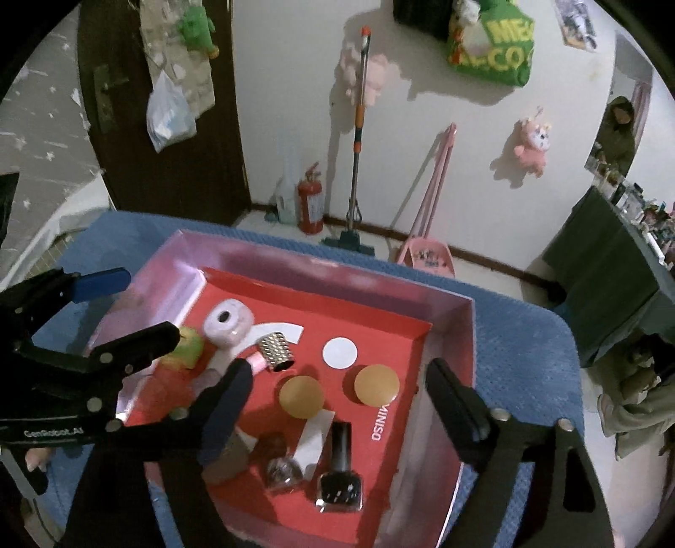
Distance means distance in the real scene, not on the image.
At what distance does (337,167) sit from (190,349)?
120.7 centimetres

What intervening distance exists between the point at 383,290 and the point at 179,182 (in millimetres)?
1104

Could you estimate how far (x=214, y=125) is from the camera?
95.4 cm

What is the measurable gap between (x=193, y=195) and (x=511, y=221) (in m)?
1.574

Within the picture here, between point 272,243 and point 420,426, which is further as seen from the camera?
point 272,243

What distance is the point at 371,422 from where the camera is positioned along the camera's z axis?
20.1 cm

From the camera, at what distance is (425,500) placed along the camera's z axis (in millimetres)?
136

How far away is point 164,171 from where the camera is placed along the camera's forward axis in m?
0.794

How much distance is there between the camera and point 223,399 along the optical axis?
79 millimetres

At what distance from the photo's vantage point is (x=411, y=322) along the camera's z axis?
231 mm

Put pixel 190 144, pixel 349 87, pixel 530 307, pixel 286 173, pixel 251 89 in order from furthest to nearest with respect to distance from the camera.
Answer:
pixel 286 173 > pixel 251 89 > pixel 190 144 > pixel 349 87 > pixel 530 307

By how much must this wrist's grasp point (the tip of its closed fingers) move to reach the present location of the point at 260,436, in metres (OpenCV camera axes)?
(-0.063, 0.078, 0.047)

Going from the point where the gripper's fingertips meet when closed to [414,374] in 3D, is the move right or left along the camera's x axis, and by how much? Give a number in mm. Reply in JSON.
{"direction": "right", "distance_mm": 70}

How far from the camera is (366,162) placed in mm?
1130

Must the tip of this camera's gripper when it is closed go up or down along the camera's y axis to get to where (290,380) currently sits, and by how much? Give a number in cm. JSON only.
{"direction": "down", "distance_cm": 3.8}

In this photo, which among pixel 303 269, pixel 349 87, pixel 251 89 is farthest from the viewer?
pixel 251 89

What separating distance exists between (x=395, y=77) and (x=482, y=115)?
15.44 inches

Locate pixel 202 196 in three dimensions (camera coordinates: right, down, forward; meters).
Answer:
(-0.668, -0.476, 1.089)

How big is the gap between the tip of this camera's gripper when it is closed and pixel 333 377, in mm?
106

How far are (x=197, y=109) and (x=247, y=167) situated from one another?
1.847 feet

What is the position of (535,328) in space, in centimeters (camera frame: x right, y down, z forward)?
(25.9, 4.7, 26.5)

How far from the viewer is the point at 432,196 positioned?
1130mm

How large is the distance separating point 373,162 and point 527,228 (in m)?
0.875

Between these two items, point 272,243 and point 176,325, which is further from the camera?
point 272,243

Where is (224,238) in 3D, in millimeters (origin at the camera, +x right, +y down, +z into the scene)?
(-115, -55, 242)

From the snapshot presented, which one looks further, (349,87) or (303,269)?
(349,87)

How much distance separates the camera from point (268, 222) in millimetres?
1486
